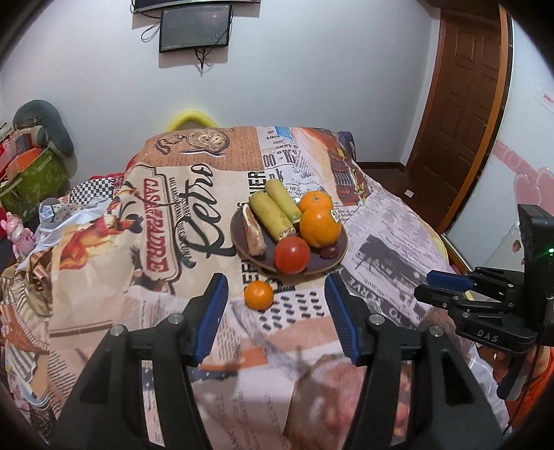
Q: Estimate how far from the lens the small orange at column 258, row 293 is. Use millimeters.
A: About 246mm from the camera.
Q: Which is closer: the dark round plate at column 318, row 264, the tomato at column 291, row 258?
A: That's the tomato.
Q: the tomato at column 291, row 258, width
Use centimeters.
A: I'd put it at 5cm.
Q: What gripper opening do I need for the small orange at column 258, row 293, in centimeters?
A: Maybe 4cm.
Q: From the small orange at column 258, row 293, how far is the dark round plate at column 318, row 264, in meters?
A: I'd say 0.10m.
